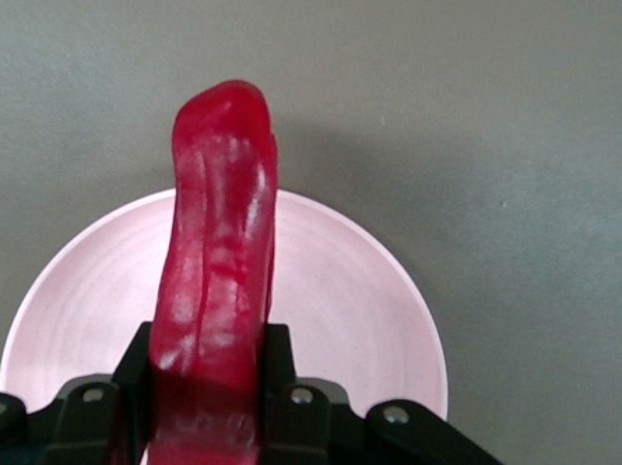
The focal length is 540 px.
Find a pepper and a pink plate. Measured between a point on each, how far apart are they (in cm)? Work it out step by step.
Pepper: at (206, 342), depth ≈ 12.9 cm
Pink plate: at (355, 312), depth ≈ 25.1 cm
Offset across the image ≈ 6.5 cm
Depth offset = 25.1 - 12.9 = 12.2 cm
Straight-line distance = √(offset across the image² + depth offset²) = √(6.5² + 12.2²) = 13.8 cm
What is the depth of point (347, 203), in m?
0.256
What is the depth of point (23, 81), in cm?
24.8
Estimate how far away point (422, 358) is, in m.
0.241
